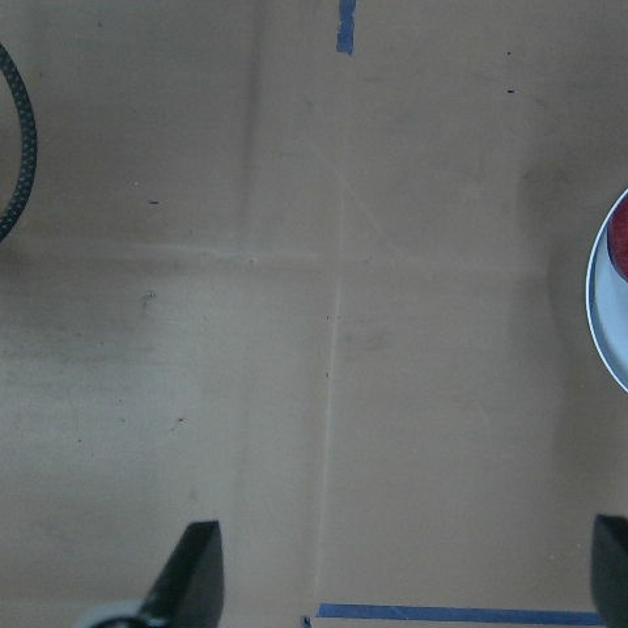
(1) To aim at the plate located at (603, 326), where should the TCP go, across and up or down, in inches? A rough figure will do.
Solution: 6 to the right, 1 up
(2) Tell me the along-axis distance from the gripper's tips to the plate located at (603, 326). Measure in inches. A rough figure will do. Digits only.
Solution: 10
